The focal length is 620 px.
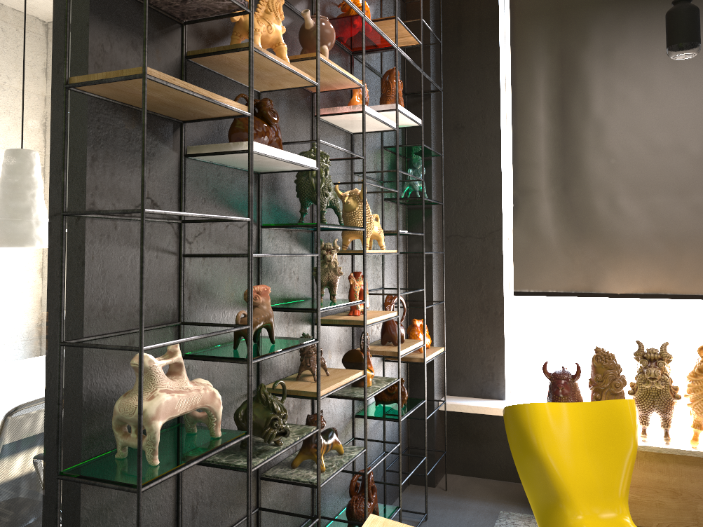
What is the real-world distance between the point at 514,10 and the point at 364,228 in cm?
250

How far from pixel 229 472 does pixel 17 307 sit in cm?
110

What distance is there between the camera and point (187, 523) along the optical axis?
7.00 ft

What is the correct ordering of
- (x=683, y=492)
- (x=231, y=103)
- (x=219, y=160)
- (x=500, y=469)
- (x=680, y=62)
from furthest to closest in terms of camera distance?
(x=500, y=469), (x=680, y=62), (x=683, y=492), (x=219, y=160), (x=231, y=103)

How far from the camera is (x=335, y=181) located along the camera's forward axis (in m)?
3.23

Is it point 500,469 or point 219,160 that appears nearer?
point 219,160

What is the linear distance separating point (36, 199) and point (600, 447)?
2681 mm

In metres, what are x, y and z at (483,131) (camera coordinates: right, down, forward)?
(0.96, -0.96, 4.46)

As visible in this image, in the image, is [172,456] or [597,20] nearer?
[172,456]

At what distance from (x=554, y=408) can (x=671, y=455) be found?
0.99m

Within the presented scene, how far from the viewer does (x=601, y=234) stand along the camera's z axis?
4146 mm

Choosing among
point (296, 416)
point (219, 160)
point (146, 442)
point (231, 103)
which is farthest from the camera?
point (296, 416)

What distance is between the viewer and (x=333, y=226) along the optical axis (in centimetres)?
255

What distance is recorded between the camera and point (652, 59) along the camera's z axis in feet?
13.2

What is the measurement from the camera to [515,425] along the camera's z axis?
306 centimetres

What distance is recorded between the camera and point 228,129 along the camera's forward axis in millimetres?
2316

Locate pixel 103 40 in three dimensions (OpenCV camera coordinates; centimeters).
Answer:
(-71, -63, 173)

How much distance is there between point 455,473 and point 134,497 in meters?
3.15

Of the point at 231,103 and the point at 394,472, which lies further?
the point at 394,472

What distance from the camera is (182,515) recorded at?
2.09 metres

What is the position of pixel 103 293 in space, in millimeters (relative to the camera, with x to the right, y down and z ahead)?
(-699, 83, 1761)

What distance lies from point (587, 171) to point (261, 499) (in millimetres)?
2987

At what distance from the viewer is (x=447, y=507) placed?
4.05 meters
